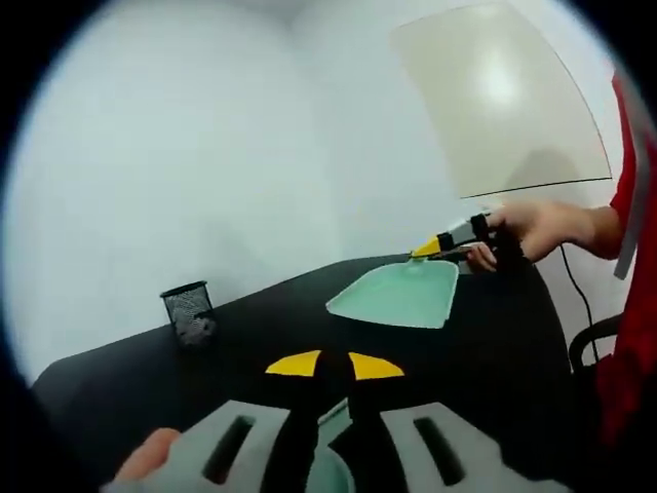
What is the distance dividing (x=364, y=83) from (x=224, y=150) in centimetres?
58.5

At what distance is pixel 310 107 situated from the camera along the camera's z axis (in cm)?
85.6

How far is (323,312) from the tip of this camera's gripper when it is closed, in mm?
222

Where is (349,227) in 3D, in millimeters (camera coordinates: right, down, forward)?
(59, -104, 876)

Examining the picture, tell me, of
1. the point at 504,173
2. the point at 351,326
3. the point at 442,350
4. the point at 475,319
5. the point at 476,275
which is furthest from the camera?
the point at 504,173

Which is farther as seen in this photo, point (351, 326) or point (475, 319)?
point (351, 326)

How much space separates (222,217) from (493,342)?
2.227ft

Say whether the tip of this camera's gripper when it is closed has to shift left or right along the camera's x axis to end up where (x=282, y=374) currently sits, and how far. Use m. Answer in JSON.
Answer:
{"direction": "left", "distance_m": 0.020}

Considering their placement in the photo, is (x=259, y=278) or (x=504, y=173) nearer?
(x=504, y=173)

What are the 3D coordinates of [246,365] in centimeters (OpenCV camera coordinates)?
(-10.0, 12.8, 20.9)

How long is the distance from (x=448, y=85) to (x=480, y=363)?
0.754 m

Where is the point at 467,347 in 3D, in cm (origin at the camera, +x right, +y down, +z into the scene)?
(11.8, 8.4, 15.3)

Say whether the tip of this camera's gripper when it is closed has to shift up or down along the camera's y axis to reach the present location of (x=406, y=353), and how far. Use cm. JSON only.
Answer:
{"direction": "down", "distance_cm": 4.3}

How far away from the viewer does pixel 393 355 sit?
18.1 centimetres

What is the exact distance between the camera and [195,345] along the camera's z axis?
271mm

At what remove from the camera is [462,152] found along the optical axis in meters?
0.521

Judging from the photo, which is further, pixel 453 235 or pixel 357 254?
pixel 357 254

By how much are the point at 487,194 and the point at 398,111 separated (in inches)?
15.95

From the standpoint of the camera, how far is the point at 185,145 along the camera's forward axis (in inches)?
19.15

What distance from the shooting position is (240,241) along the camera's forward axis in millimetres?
626

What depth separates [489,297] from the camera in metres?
0.228

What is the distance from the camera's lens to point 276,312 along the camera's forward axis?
1.289 ft

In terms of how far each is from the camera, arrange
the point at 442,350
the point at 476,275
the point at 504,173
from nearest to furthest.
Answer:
the point at 442,350 < the point at 476,275 < the point at 504,173

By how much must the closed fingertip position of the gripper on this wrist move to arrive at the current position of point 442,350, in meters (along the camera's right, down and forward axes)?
(0.100, 0.037, 0.039)

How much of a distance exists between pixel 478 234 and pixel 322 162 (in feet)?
2.491

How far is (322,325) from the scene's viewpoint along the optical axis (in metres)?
0.294

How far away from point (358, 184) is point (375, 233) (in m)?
0.199
